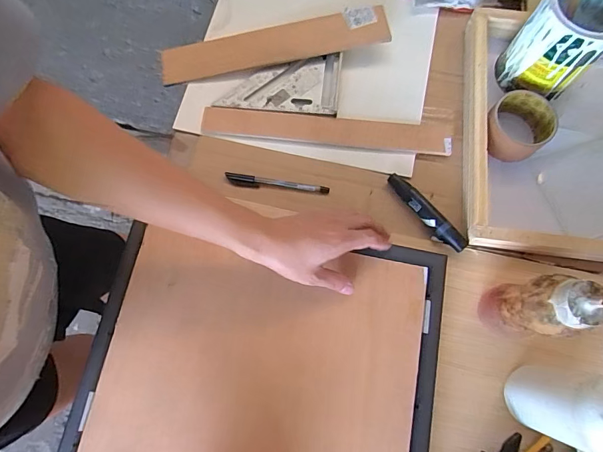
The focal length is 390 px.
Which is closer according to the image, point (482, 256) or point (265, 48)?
point (482, 256)

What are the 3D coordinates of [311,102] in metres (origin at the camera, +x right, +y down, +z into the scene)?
(0.014, -0.180, 0.567)

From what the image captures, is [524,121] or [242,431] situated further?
[524,121]

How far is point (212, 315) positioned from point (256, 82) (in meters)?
0.340

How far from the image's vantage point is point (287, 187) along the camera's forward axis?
1.766ft

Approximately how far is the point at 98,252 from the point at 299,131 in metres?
0.352

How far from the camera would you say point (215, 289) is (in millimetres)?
476

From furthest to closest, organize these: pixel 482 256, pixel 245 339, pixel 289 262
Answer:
1. pixel 482 256
2. pixel 245 339
3. pixel 289 262

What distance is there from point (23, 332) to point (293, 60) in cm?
48.0

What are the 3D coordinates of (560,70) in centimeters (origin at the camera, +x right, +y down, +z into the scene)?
(33.7, -20.3, 50.8)

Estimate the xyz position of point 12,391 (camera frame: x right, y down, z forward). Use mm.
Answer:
(-279, 160, 378)

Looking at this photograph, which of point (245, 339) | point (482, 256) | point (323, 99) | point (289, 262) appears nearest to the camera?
point (289, 262)

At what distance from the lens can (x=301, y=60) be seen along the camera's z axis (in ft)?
1.914

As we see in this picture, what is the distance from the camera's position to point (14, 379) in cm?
37.4

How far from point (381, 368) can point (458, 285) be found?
15.0cm

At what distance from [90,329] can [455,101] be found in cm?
77.9

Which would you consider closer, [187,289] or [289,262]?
[289,262]

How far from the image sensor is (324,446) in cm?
42.4

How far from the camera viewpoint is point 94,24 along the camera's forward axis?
5.240ft

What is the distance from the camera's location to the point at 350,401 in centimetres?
43.6

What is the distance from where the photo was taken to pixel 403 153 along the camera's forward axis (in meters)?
0.549

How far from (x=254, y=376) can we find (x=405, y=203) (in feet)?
0.970

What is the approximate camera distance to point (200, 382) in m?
0.445
